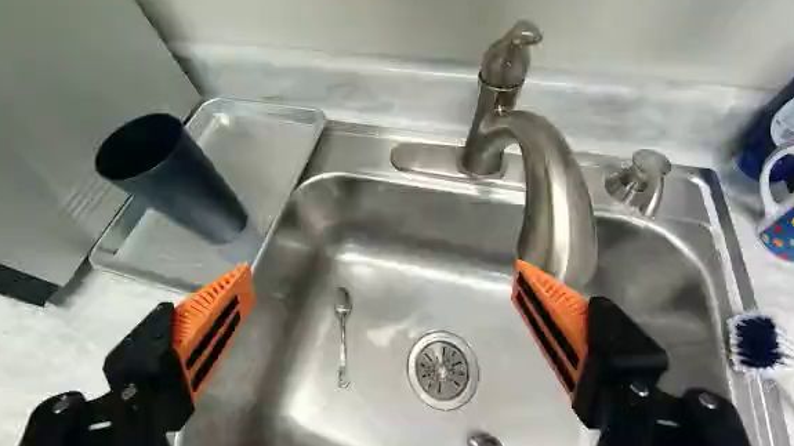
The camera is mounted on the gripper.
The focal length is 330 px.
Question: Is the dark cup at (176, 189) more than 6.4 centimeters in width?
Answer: yep

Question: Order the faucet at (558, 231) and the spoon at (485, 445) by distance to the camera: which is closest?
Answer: the faucet

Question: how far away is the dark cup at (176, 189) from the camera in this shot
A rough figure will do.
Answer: 34 centimeters

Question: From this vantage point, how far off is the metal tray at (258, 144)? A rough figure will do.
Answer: 55 centimeters

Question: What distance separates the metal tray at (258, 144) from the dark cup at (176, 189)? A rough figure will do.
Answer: 22 centimeters

